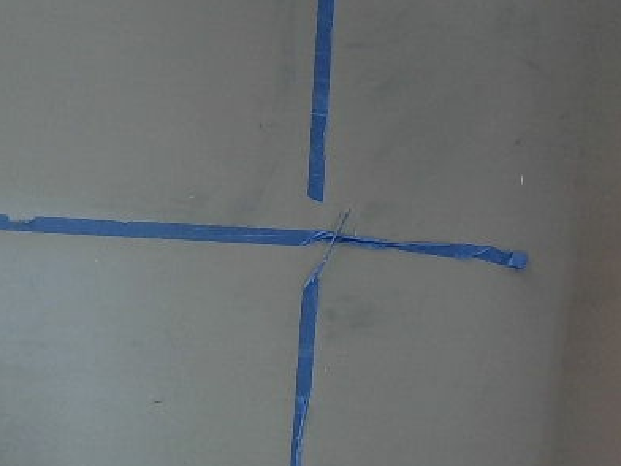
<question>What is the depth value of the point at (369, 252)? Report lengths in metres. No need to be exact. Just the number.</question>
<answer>0.46</answer>
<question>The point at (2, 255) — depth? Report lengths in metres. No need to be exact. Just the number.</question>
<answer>0.44</answer>
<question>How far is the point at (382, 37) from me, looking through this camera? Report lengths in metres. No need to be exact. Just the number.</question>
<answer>0.46</answer>
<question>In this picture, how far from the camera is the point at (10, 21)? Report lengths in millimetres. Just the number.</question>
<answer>440</answer>
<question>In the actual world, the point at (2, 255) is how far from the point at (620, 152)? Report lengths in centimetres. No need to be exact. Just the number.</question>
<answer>39</answer>
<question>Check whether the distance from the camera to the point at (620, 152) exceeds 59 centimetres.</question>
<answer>nope</answer>
